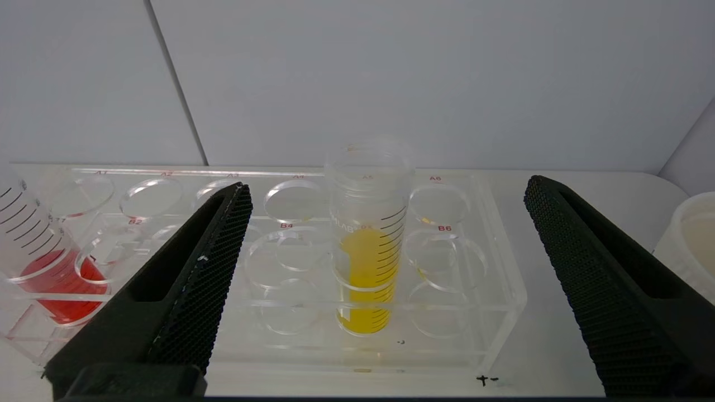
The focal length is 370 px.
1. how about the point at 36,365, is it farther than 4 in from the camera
Yes.
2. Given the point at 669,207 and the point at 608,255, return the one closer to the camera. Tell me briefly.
That would be the point at 608,255.
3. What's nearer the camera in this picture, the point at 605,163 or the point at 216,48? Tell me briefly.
The point at 216,48 is closer.
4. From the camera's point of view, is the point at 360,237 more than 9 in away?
No.
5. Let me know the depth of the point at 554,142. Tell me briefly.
About 11.7 in from the camera.
